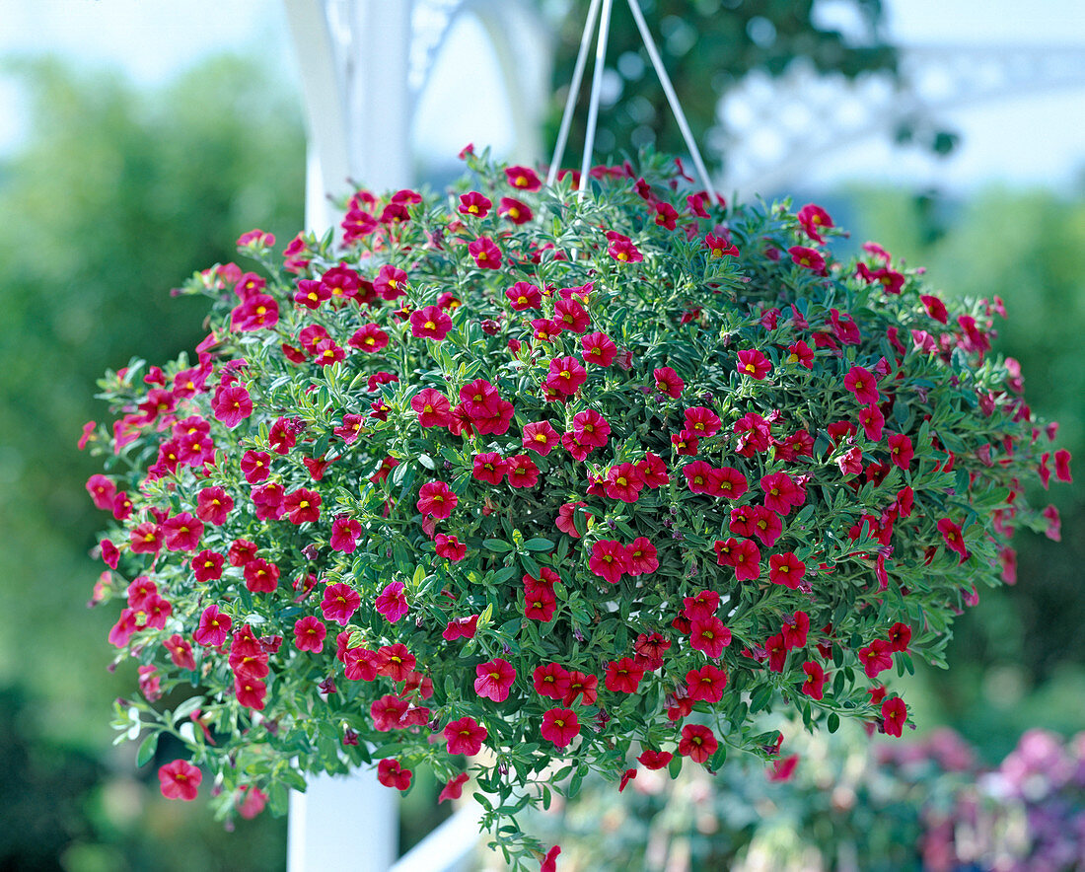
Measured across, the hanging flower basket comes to 61.0 cm.
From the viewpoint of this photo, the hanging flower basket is 90.9 cm away.
